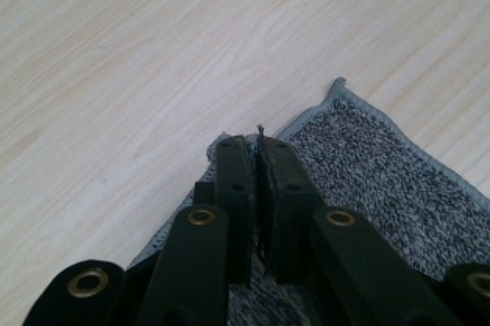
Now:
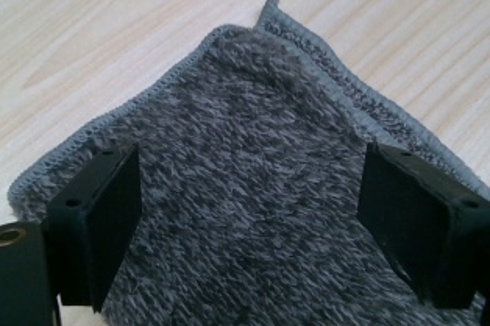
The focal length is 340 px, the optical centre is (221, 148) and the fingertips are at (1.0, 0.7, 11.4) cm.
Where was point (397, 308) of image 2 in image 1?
out of view
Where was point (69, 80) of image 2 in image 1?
[170, 150]
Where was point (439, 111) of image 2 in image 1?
out of view
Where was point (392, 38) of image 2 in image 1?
[450, 107]
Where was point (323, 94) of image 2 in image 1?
[388, 164]
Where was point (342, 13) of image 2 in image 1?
[403, 84]
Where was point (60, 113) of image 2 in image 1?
[164, 180]
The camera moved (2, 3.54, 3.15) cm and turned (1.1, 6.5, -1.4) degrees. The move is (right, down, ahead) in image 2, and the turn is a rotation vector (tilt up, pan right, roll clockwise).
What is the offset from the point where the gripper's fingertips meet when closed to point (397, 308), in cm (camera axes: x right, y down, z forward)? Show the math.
Match in image 1: out of view, so can't triangulate
Estimated depth ~ 12.4 cm
Right of the camera = (x - centre x) * depth / focal length = (397 - 221) * 12.4 / 340 = 6.4 cm
Down from the camera = (y - centre y) * depth / focal length = (308 - 148) * 12.4 / 340 = 5.8 cm
From the fingertips = (right, down, depth) - fingertips = (6.4, 5.8, 12.4) - (1.0, 0.7, 11.4) = (5.4, 5.1, 1.0) cm
Between the fingers? no
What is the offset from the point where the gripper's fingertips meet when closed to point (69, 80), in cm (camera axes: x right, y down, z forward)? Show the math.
Match in image 1: (170, 150)
Lens distortion: small
Corrected for the turn = (170, 150) rotated by (-1.1, -6.5, 1.4) degrees = (130, 155)
Parallax in y = 155 - 80 = 75 px
Pixels from centre = 155 - 148 = 7 px
Depth = (focal length * move down - pixels from centre * move ahead) / parallax = (340 * 3.54 - 7 * 3.15) / 75 = (1203.6 - 22.05) / 75 = 1181.55 / 75 = 15.8 cm
Right of the camera = (x - centre x) * depth / focal length = (69 - 221) * 15.8 / 340 = -7.1 cm
Down from the camera = (y - centre y) * depth / focal length = (80 - 148) * 15.8 / 340 = -3.2 cm
From the fingertips = (right, down, depth) - fingertips = (-7.1, -3.2, 15.8) - (1.0, 0.7, 11.4) = (-8.1, -3.9, 4.4) cm
Between the fingers? no
